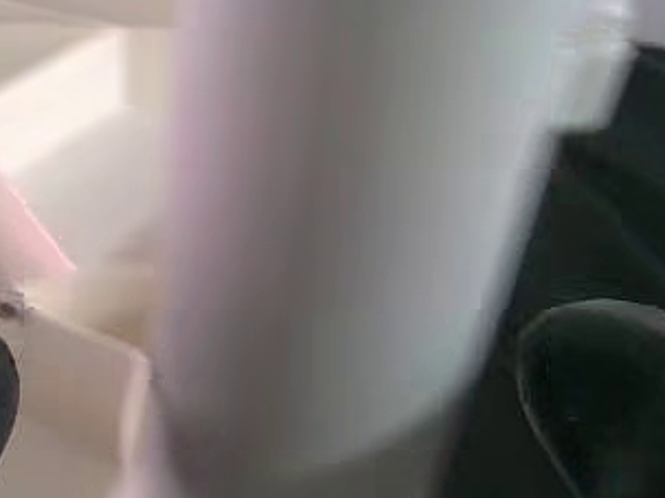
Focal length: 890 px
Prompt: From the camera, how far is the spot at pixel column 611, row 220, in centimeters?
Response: 32.8

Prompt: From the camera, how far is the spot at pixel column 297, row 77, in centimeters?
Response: 6.5

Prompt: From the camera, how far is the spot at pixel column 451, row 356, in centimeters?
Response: 8.6

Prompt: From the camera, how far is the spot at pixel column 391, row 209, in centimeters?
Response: 7.0

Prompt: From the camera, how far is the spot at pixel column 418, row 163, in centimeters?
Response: 6.9

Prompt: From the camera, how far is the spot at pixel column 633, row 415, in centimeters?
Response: 8.6

